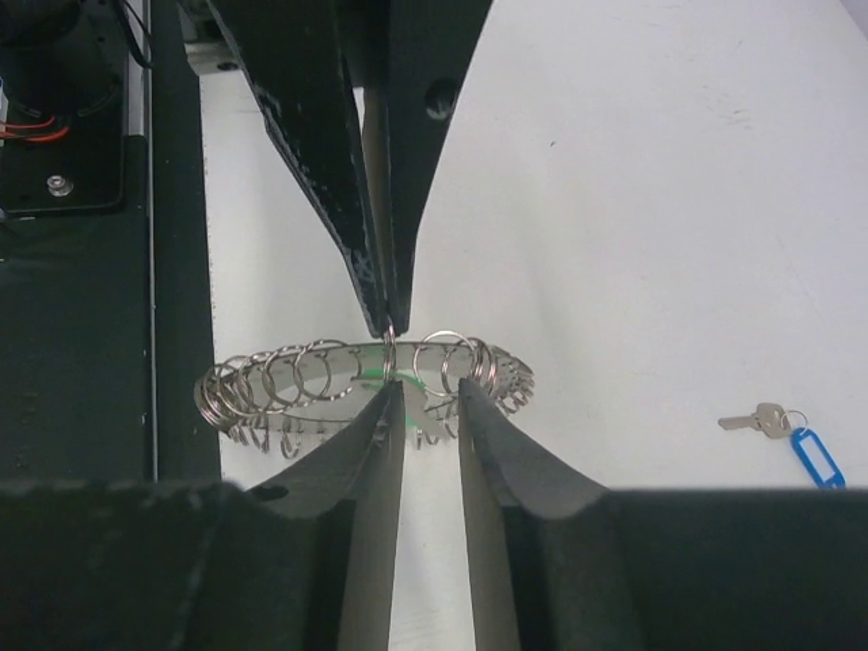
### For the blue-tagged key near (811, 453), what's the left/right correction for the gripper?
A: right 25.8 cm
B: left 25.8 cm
A

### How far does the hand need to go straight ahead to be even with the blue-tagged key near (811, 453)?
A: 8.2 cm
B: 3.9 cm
A

